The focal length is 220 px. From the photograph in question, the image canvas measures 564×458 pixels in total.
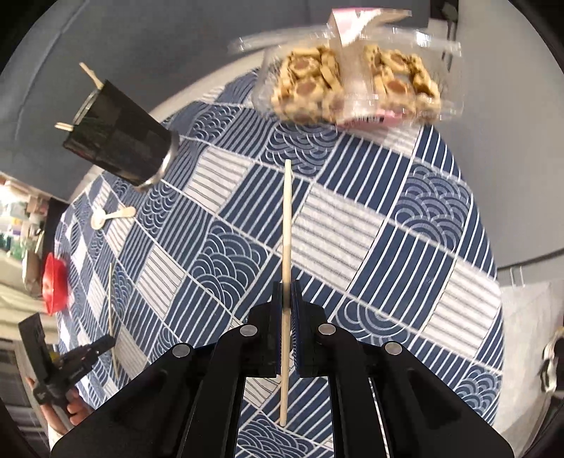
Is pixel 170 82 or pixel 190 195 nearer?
pixel 190 195

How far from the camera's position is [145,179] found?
0.922 feet

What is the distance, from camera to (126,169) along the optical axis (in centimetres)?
24.5

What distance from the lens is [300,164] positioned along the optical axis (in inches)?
8.46

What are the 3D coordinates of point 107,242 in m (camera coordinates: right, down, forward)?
(-0.316, 0.015, 0.302)

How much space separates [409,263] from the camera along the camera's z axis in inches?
6.35

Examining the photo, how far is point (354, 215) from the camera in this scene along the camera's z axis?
18.6 cm

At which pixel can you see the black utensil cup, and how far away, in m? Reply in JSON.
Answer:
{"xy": [119, 140], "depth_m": 0.207}

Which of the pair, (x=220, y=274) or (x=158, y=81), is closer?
(x=220, y=274)

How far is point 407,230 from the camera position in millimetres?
168

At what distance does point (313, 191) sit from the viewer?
20.4cm

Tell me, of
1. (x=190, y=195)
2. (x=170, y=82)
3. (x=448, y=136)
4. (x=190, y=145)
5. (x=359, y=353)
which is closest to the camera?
(x=359, y=353)

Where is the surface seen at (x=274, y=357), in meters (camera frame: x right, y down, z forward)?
(-0.002, 0.044, 0.069)

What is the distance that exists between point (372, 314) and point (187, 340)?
7.71 inches

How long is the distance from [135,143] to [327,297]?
0.304m

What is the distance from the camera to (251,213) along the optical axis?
219mm

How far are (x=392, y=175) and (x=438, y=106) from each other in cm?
10.4

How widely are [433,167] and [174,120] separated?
15.64 inches
